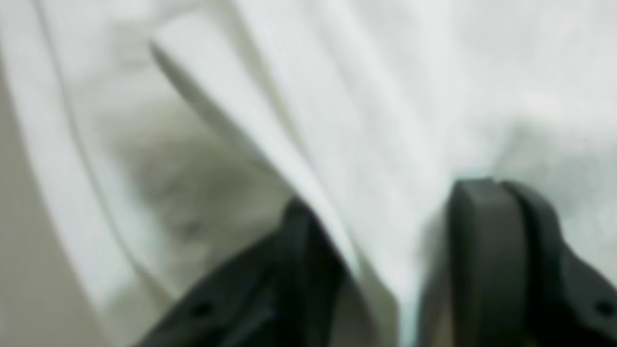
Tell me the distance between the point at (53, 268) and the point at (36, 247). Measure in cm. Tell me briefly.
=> Close to 0.6 cm.
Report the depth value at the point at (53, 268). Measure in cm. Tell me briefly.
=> The camera is 12.8 cm from the point at (53, 268).
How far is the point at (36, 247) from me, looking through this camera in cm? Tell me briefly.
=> Somewhere near 13.0 cm.
